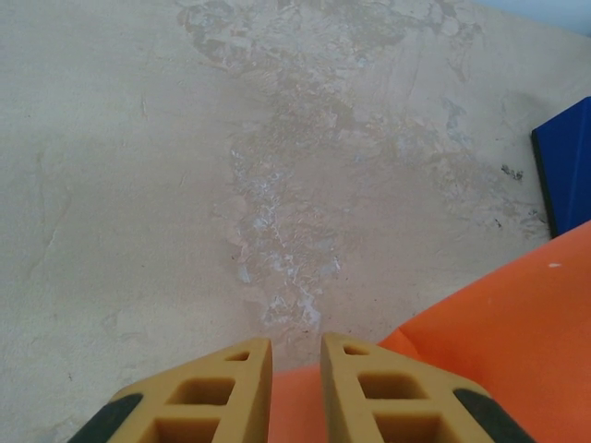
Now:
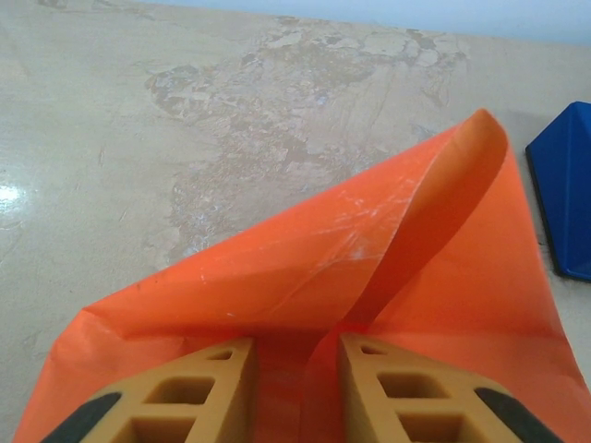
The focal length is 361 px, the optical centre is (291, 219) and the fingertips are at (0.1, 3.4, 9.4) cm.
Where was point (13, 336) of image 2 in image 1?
[90, 316]
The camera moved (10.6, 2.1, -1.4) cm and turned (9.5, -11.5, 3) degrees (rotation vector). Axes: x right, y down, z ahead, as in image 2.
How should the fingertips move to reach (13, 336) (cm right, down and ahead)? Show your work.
In image 1: (90, 316)
Lens distortion: small
Corrected for the turn = (90, 316) rotated by (-9.5, 11.5, -3) degrees = (174, 381)
Parallax in x = 174 − 13 = 161 px
Pixels from centre = 174 − 291 = -117 px
Depth = (focal length × move right − pixels from centre × move ahead) / parallax = (361 × 10.6 − (-117) × (-1.4)) / 161 = (3826.6 − 163.8) / 161 = 3662.8 / 161 = 22.8 cm
Right of the camera ≈ -17.8 cm
Down from the camera ≈ 7.5 cm
From the fingertips = (right, down, depth) − fingertips = (-17.8, 7.5, 22.8) − (0.1, 3.4, 9.4) = (-17.9, 4.1, 13.4) cm
Between the fingers? no
